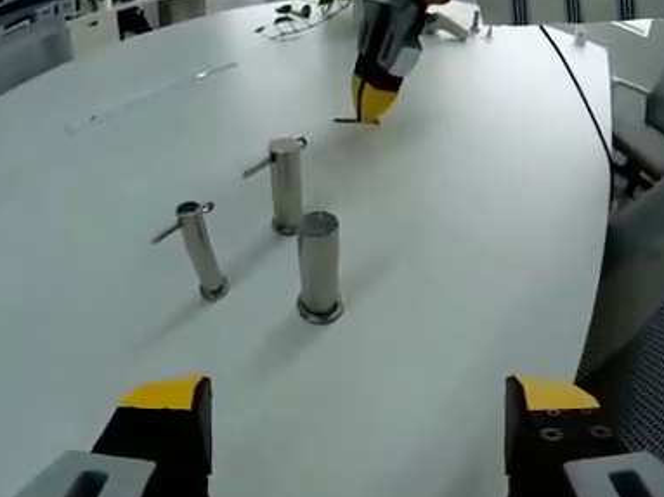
Prompt: Depth ordering question: the spot at (110, 139) in front of the spot at (292, 146) relative to the camera?
Response: No.

Prompt: The spot at (332, 461) is how far from the camera? [centimeters]
Response: I'd say 14.7cm.

Prompt: How far apart, point to point, are the spot at (481, 397) and the spot at (110, 139)? [centimeters]
Response: Roughly 43.8cm.

Prompt: What's the distance to the spot at (420, 411) from the camera position? [centimeters]
Response: Its depth is about 16.4cm.

Prompt: Camera-to-spot at (326, 314) range? [centimeters]
Response: The camera is 20.2cm from the spot at (326, 314).

Prompt: Please tell me the depth of the spot at (436, 331) as seen from the camera. [centimeters]
Response: Its depth is about 19.7cm.

Prompt: Checking: how far is the spot at (326, 314) from the spot at (420, 411)? [centimeters]
Response: Somewhere around 7.3cm.

